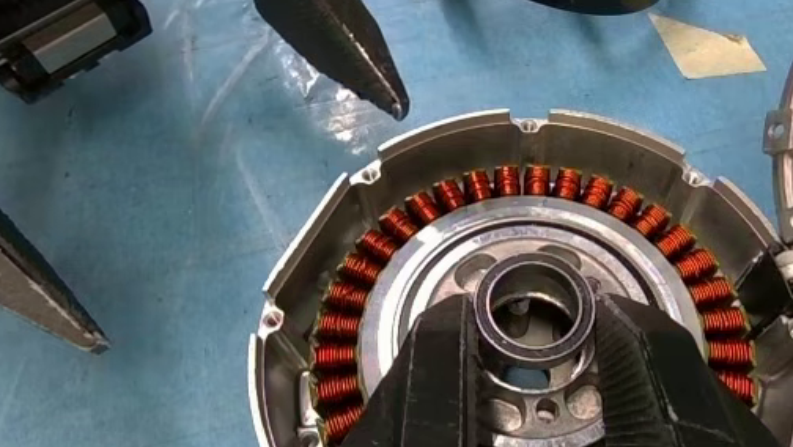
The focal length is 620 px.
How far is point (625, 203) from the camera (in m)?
0.12
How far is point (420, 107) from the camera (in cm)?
17.6
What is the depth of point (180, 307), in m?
0.15
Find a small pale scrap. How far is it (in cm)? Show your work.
Pixel: (705, 54)
Opposite edges: (665, 44), (765, 69)
Apparent span = √((765 − 665)² + (69 − 44)²) = 103 px
Real span ≈ 2.9 cm
Depth = focal length × real span / apparent span = 620 × 2.9 / 103 = 17.5 cm
